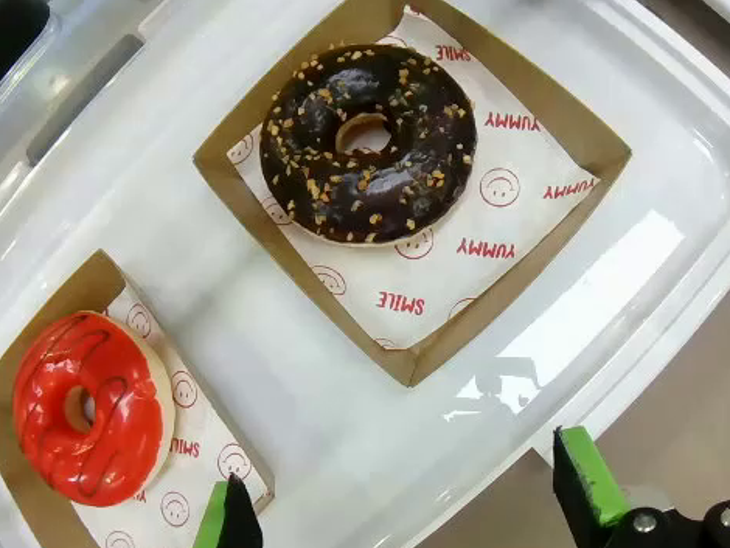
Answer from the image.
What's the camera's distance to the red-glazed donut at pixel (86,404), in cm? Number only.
24.8
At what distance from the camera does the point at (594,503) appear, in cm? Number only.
9.6
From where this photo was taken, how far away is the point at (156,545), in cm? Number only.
24.9
